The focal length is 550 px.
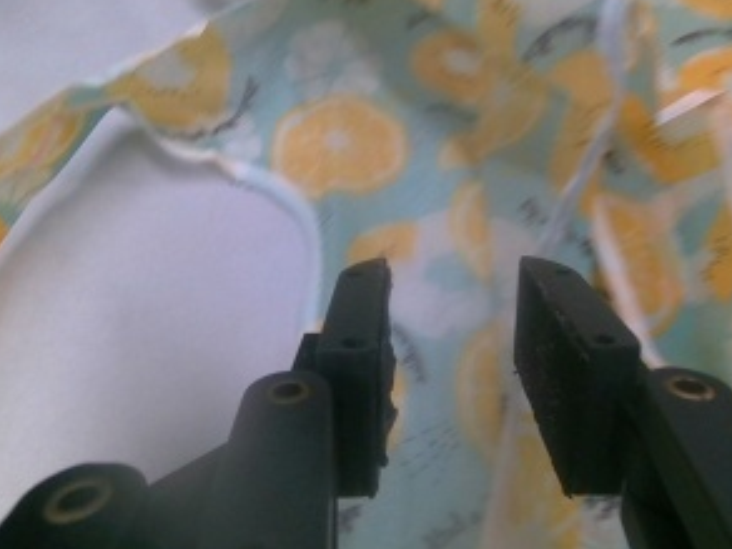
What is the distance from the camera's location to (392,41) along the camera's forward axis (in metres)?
0.22

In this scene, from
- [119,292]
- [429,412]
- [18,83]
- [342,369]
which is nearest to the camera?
[342,369]

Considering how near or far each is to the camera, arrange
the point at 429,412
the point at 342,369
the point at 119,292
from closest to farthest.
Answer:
the point at 342,369 < the point at 429,412 < the point at 119,292

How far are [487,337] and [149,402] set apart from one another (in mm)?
102

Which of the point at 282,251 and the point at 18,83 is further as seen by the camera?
the point at 18,83

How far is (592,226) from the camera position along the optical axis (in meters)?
0.17

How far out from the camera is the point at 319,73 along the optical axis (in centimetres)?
22.5

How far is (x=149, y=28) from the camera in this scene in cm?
25.6

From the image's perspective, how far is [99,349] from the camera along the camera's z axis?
0.577ft

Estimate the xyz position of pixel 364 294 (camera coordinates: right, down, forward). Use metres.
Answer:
(0.000, 0.003, 0.090)

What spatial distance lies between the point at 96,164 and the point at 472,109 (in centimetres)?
14.6

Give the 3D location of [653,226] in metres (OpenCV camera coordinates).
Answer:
(0.094, -0.016, 0.172)

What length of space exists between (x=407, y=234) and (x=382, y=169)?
30 millimetres

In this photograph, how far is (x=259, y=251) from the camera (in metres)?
0.19

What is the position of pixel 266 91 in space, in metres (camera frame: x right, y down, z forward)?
(-0.039, -0.073, 0.220)

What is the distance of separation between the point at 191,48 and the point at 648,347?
0.19 meters

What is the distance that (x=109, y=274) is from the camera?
19.0cm

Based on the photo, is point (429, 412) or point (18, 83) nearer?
point (429, 412)

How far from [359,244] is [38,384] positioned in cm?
10.7

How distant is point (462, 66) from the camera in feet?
0.69

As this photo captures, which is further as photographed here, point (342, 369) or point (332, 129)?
point (332, 129)

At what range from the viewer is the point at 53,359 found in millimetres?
176

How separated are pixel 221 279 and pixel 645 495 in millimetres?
145
